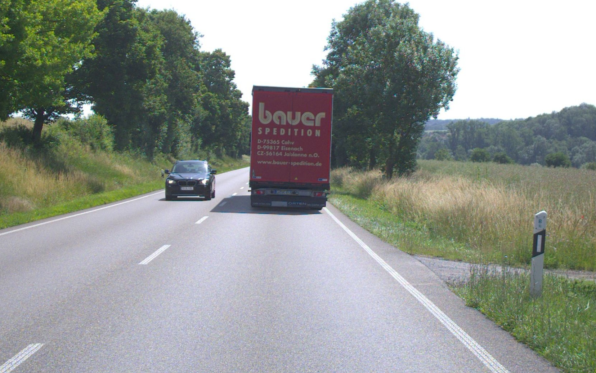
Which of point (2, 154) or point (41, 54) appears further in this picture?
point (2, 154)

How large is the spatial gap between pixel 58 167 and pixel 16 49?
2233 cm

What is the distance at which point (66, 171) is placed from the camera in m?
50.8

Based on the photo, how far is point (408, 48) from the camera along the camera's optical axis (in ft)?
191

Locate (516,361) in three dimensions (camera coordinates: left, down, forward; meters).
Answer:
(-1.71, 1.36, 9.67)

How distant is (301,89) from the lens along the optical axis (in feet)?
125

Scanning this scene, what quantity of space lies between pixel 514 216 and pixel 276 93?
14.1 m

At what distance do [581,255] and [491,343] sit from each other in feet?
37.2

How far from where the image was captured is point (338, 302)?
1352cm

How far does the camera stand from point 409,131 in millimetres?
60616

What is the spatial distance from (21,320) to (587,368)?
5509mm

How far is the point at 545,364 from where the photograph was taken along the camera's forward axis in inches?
371

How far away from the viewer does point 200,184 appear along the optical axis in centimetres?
4806

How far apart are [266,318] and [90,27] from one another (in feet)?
77.9

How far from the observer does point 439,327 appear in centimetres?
1147

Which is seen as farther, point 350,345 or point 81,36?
point 81,36

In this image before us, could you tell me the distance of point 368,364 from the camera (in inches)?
370

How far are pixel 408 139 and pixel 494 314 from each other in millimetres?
49248

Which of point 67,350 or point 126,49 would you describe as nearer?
point 67,350

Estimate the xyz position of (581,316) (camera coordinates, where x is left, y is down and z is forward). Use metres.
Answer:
(-2.56, 1.16, 11.17)

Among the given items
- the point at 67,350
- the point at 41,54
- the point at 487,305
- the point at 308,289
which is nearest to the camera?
the point at 67,350

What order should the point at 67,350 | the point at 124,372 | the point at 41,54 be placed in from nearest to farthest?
the point at 124,372
the point at 67,350
the point at 41,54

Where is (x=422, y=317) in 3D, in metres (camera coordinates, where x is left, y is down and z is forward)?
(-1.25, 1.30, 12.38)
